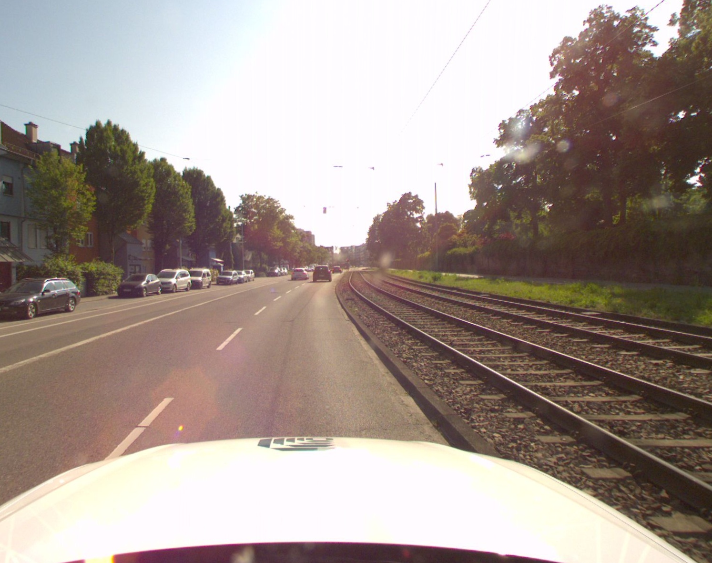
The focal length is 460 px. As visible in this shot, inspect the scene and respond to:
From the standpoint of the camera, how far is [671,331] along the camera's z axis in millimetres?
9780

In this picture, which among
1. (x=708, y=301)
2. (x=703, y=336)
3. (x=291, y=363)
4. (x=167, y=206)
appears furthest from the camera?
(x=167, y=206)

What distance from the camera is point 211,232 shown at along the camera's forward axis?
52.9 m

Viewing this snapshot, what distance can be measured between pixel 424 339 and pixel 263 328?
4029mm

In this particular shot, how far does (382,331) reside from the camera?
10639 millimetres

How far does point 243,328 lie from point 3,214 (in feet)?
75.6

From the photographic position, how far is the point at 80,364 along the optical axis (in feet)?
22.5

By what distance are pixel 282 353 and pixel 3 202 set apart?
86.1ft

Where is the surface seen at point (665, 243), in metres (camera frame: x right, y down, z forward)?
(13.04, -1.68, 22.18)

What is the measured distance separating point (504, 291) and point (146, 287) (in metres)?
20.9

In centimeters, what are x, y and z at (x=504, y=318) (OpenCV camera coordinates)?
(379, 95, 1303)

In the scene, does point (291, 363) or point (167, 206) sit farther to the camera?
point (167, 206)

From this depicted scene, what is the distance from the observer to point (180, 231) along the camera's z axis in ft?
140

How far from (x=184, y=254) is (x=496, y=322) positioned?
144 feet

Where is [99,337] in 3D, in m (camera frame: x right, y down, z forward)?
(-5.74, 1.23, 9.59)

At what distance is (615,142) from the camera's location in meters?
32.2

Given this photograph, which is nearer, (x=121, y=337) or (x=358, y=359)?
(x=358, y=359)

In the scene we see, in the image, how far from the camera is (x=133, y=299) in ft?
86.1

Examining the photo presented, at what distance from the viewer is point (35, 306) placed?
16.3m

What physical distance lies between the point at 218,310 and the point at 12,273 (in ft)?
48.0

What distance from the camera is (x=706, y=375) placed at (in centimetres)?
653

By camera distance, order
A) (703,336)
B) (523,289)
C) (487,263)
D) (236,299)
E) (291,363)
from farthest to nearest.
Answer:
1. (487,263)
2. (236,299)
3. (523,289)
4. (703,336)
5. (291,363)

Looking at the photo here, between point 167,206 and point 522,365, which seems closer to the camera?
point 522,365
